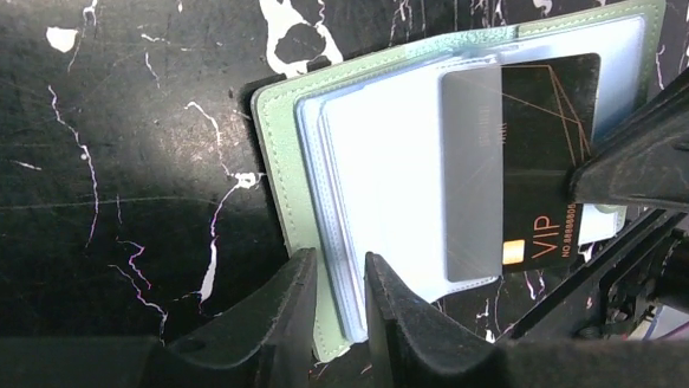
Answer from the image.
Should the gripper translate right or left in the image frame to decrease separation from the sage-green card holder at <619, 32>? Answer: Right.
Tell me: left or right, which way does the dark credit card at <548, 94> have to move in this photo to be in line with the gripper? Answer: Left.
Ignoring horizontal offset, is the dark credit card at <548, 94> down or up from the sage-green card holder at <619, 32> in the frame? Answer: Down.
